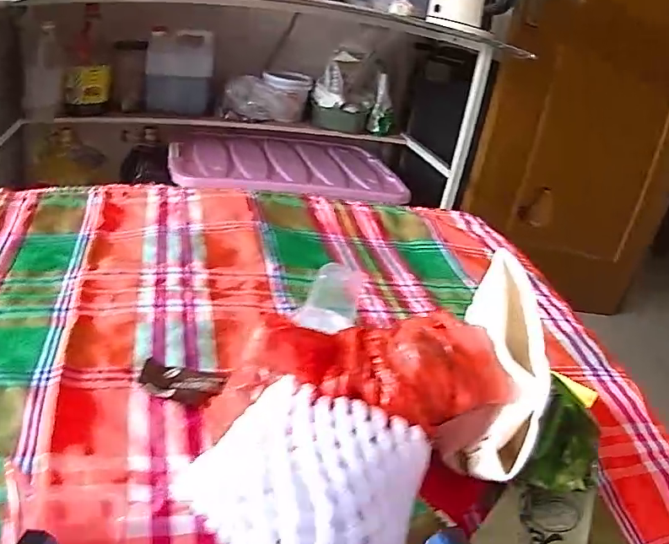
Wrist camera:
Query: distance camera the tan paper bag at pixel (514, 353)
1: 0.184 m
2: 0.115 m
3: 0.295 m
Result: 1
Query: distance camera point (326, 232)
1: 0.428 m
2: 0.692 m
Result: 1
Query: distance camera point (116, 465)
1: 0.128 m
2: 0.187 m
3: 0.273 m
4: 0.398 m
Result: 2
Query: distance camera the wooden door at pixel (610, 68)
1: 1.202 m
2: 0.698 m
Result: 1
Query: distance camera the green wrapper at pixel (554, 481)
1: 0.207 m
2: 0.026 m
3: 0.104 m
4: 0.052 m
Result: 1
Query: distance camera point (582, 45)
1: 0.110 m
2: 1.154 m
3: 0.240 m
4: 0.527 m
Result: 2
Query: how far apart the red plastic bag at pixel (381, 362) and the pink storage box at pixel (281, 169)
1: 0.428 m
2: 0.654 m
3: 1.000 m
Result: 3
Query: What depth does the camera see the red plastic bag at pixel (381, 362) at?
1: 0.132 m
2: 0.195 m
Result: 2
